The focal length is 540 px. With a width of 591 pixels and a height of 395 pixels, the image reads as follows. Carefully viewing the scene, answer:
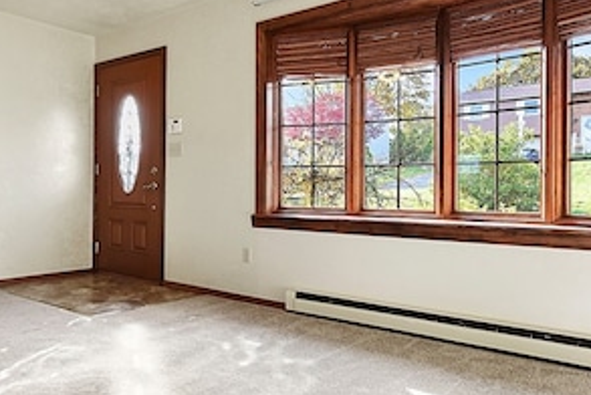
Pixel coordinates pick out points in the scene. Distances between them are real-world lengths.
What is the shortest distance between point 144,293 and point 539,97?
336 centimetres

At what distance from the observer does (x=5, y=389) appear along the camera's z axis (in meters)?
2.36

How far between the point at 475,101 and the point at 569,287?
1.31 m

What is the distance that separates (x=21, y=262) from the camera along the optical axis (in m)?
5.05

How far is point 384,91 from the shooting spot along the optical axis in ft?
14.0

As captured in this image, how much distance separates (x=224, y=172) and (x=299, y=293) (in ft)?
4.17

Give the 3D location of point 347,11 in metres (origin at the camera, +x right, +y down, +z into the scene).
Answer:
(0.35, -1.41, 4.19)

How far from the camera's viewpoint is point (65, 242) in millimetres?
5494

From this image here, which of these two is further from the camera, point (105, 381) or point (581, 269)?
point (581, 269)

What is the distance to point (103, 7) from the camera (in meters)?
4.84

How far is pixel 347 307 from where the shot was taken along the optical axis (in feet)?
13.3

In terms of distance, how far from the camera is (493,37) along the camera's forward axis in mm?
3835

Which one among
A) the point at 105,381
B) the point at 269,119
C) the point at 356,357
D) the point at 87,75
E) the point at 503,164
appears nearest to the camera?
the point at 105,381

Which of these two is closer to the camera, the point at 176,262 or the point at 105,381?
the point at 105,381

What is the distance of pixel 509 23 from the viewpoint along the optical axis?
3.78 m

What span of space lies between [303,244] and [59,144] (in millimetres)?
2943

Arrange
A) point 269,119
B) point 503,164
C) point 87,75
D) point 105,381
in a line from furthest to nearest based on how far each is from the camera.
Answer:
point 87,75 → point 269,119 → point 503,164 → point 105,381

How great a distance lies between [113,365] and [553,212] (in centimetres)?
275

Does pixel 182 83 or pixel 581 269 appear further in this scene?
pixel 182 83

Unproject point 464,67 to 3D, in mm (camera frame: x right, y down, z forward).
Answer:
(1110, -899, 3985)

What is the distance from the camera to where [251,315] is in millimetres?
4121

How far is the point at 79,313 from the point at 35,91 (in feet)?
8.50

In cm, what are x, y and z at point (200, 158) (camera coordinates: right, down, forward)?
(-91, -37, 493)
